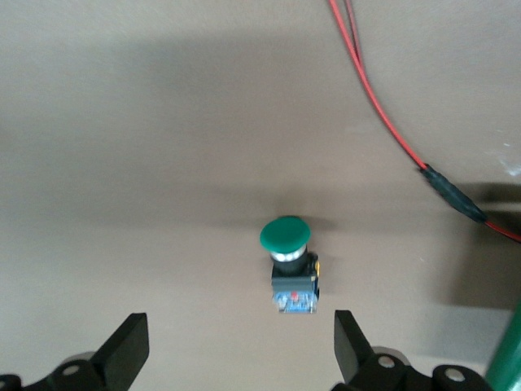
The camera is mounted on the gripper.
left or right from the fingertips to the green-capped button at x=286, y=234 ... Right
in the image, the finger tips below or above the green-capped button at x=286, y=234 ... Below
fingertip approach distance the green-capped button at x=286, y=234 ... 2.9 in
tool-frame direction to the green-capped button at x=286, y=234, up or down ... Up
